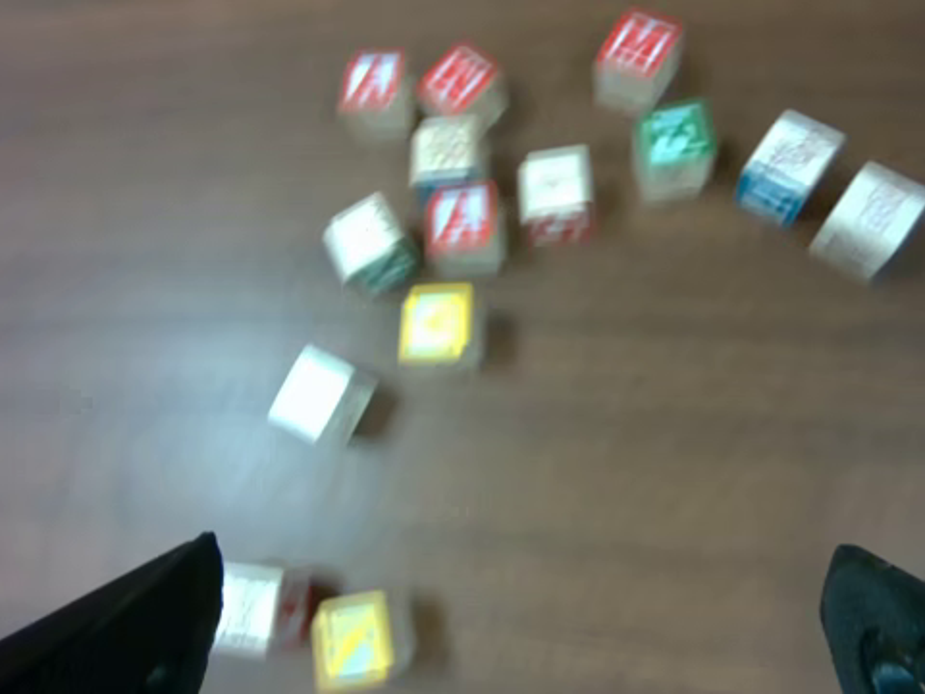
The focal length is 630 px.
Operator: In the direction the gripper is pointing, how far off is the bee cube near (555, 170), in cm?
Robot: Roughly 22.9 cm.
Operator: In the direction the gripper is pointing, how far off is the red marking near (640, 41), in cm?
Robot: Roughly 26.6 cm.
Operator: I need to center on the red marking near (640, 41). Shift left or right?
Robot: The answer is right.
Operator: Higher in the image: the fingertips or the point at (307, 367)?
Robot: The point at (307, 367) is higher in the image.
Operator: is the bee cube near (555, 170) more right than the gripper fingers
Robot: yes
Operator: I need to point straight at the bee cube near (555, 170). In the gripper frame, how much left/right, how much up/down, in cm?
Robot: You'd move 1.4 cm right and 2.4 cm up.
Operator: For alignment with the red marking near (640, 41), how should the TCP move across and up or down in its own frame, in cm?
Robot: Move 5.6 cm right and 8.0 cm up.
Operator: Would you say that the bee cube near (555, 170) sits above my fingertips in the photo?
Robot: Yes.
